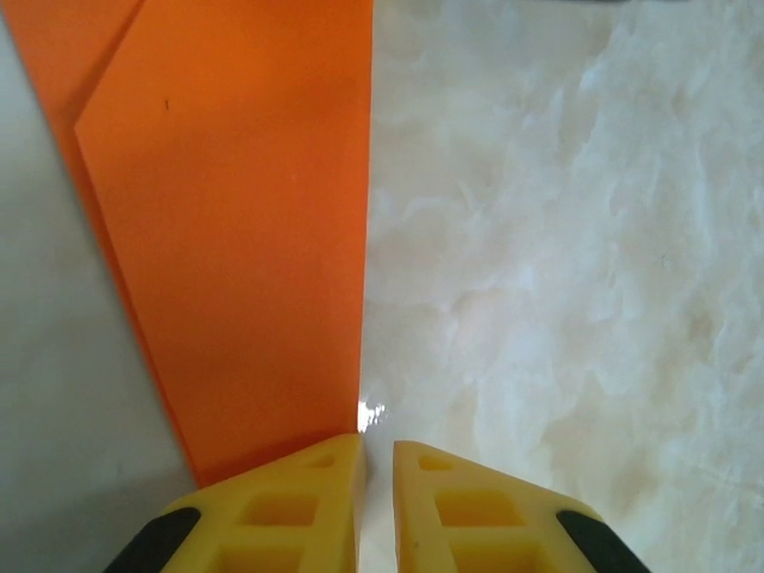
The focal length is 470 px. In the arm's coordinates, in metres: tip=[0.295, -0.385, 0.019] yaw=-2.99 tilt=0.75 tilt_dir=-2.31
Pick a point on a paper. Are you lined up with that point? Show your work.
Paper: pixel (239, 239)
Where the gripper would land, going straight down: (363, 454)
Gap right in the picture ≈ -0.027 m
Gap up in the picture ≈ 0.044 m
Picture right, in the arm's axes = (cos(yaw), sin(yaw)) = (cos(-2.99), sin(-2.99)) = (-0.989, -0.151)
Picture up, in the arm's axes = (-sin(yaw), cos(yaw)) = (0.151, -0.989)
Move = gap right × picture right + gap up × picture up = -0.027 × (-0.989, -0.151) + 0.044 × (0.151, -0.989) = (0.033, -0.039) m
Target = tip + move = (0.295, -0.385) + (0.033, -0.039) = (0.328, -0.424) m
Distance to move = √(0.033² + (-0.039)²) = 0.051 m
Lined up (within 0.02 m)? 0.051 ≥ 0.02, so no
